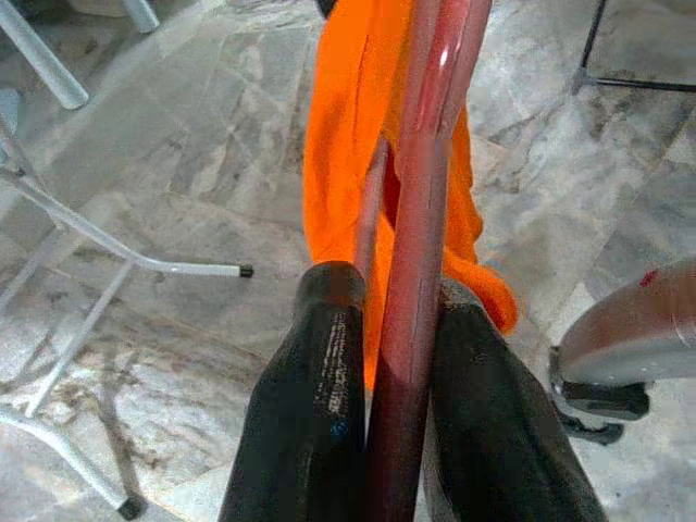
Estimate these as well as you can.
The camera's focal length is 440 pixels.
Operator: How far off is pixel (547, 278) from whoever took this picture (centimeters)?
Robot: 92.8 centimeters.
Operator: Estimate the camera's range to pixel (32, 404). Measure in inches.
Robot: 30.7 inches.
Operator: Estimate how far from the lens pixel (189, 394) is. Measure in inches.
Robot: 34.9 inches.
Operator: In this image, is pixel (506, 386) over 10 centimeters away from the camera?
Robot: No.
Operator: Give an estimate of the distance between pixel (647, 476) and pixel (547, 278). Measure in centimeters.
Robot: 38.3 centimeters.
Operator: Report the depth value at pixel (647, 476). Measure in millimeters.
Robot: 718 millimeters.
